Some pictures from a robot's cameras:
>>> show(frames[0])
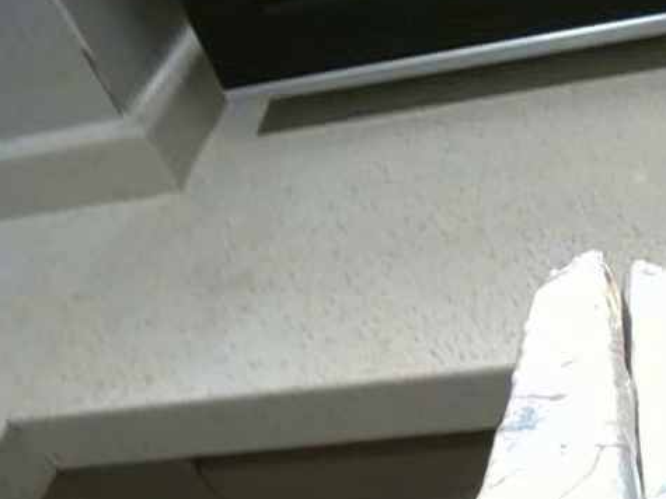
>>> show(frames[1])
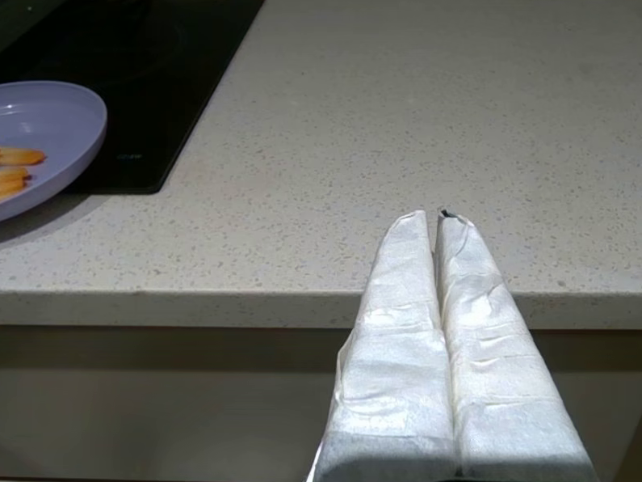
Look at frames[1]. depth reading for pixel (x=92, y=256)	39cm
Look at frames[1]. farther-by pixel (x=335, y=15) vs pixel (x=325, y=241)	28cm
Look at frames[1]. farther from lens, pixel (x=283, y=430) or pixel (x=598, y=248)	pixel (x=283, y=430)
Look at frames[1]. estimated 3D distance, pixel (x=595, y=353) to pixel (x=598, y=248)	8cm
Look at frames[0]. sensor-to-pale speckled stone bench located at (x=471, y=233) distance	45cm
